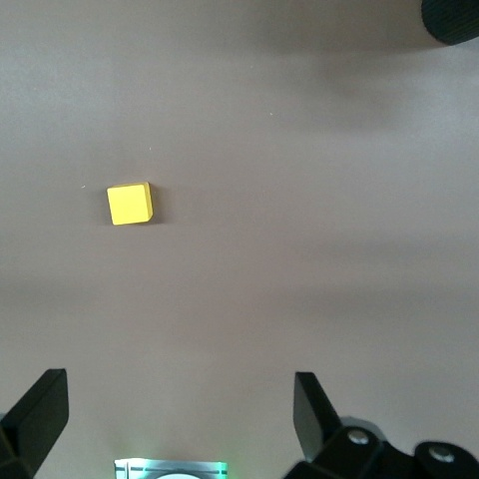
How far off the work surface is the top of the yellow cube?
1.7 inches
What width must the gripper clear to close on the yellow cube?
2.2 inches
